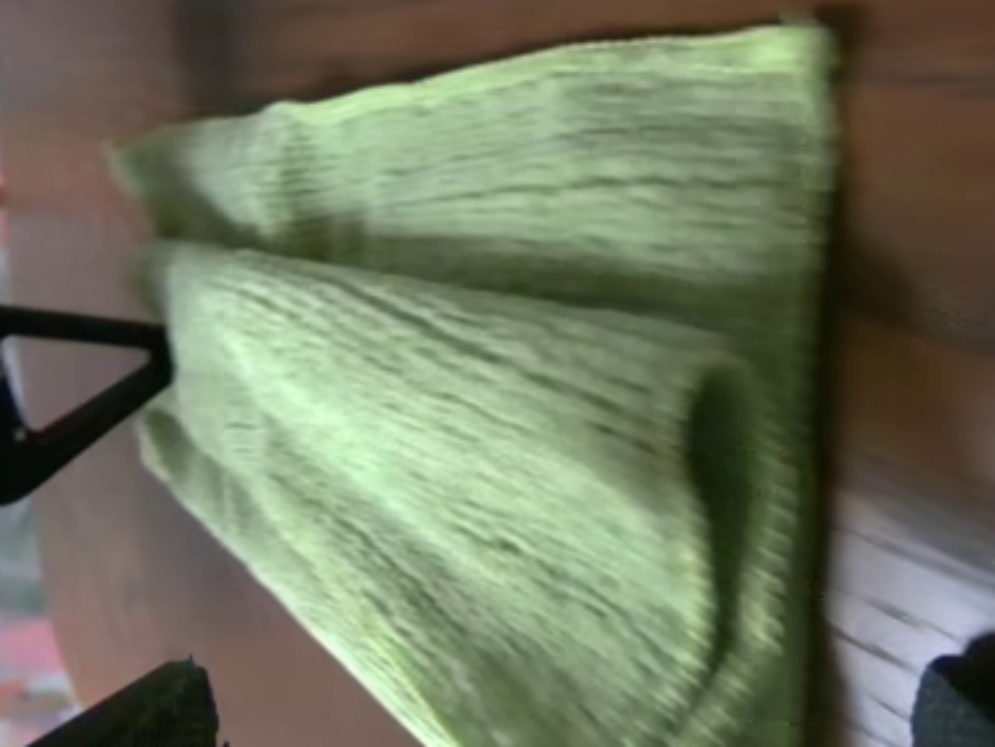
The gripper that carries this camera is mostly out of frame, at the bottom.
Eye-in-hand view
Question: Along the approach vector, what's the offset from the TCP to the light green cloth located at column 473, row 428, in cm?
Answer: 4.9 cm

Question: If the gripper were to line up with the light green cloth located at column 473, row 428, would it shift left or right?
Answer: Left

